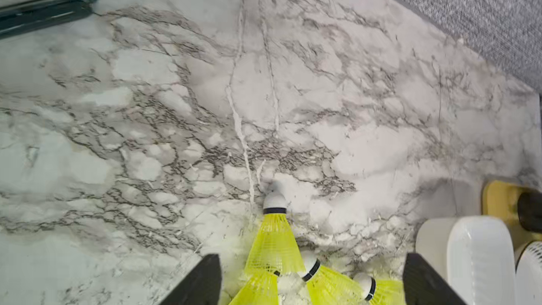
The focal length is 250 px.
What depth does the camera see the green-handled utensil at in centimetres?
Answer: 21.0 cm
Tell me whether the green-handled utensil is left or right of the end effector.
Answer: left
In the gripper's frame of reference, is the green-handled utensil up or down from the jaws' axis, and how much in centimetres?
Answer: up 6.4 cm
